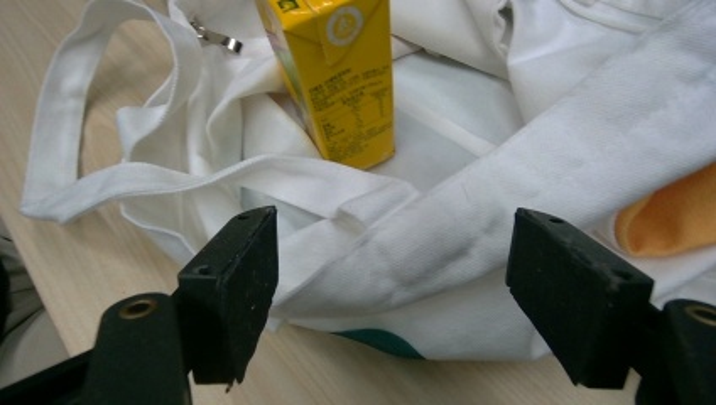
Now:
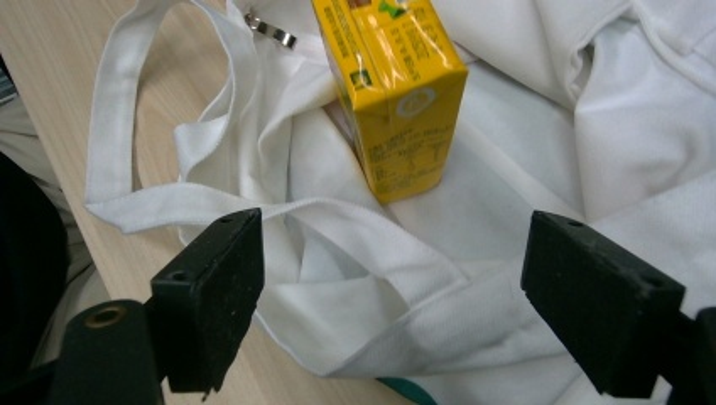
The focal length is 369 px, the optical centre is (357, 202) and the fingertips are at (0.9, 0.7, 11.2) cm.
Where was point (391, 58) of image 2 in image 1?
out of view
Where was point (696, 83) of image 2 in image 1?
[605, 25]
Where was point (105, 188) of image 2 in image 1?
[46, 196]
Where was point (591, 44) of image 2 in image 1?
[509, 6]
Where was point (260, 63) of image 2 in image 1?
[207, 61]
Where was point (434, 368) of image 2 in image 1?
[401, 295]
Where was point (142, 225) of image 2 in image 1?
[81, 207]
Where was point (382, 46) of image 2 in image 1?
out of view
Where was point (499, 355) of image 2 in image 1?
[466, 267]
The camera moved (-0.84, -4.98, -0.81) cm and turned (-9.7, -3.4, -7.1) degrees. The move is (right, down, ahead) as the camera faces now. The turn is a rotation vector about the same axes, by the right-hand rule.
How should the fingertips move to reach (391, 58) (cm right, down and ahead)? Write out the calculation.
In image 1: out of view, so can't triangulate
Estimated depth ≈ 12.2 cm
Right of the camera = (x - centre x) * depth / focal length = (391 - 357) * 12.2 / 369 = 1.1 cm
Down from the camera = (y - centre y) * depth / focal length = (58 - 202) * 12.2 / 369 = -4.8 cm
Offset = (right, down, depth) - fingertips = (1.1, -4.8, 12.2) - (0.9, 0.7, 11.2) = (0.2, -5.5, 1.0) cm
Is that point where the fingertips would close? no
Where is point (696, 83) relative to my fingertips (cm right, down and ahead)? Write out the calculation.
In image 1: (605, 25)
Lens distortion: small
With the camera's turn undone = (605, 25) rotated by (9.7, 3.4, 7.1) degrees = (693, -30)
Parallax in y = -30 - 83 = -113 px
Pixels from centre = -30 - 202 = -232 px
Depth = (focal length * move down - pixels from centre * move ahead) / parallax = (369 * (-4.98) - (-232) * (-0.81)) / (-113) = (-1837.62 - 187.92) / (-113) = -2025.54 / (-113) = 17.9 cm
Right of the camera ≈ 16.6 cm
Down from the camera ≈ -5.9 cm
Offset = (right, down, depth) - fingertips = (16.6, -5.9, 17.9) - (0.9, 0.7, 11.2) = (15.7, -6.6, 6.7) cm
Is that point where the fingertips would close? no
